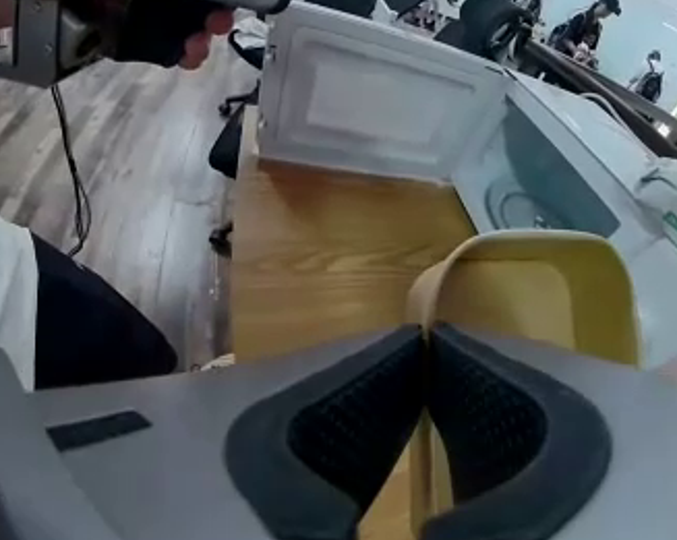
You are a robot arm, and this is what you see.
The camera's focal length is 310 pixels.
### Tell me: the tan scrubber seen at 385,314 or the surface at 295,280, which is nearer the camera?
I can't tell, because I don't see any tan scrubber.

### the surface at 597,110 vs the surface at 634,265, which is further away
the surface at 597,110

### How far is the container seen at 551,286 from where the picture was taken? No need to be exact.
approx. 0.14 m

